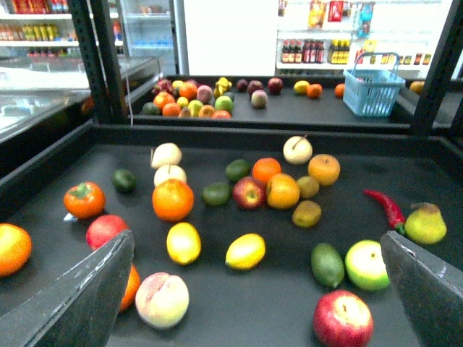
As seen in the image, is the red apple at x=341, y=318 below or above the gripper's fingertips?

below

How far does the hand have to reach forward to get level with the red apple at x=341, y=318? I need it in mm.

175 mm

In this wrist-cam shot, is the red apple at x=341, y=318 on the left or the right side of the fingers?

right

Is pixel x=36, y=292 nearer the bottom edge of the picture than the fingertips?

yes

